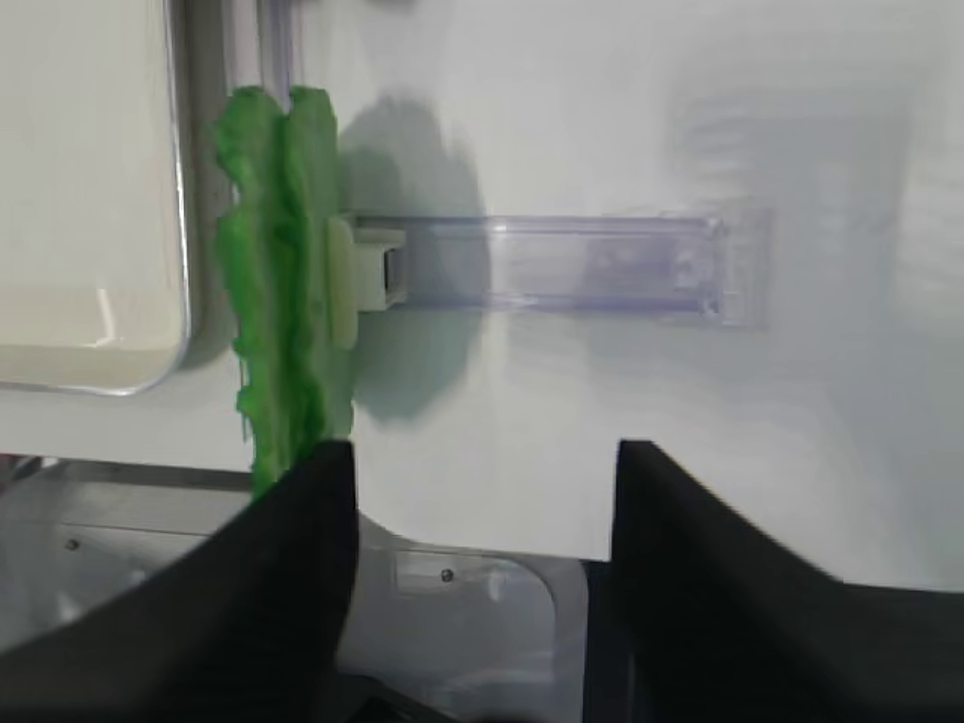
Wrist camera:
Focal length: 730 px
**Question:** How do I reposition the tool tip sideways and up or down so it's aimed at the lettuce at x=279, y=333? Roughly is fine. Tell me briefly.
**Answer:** 5 cm to the left and 0 cm up, roughly.

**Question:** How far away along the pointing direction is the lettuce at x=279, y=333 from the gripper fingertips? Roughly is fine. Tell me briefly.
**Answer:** The lettuce at x=279, y=333: 6 cm.

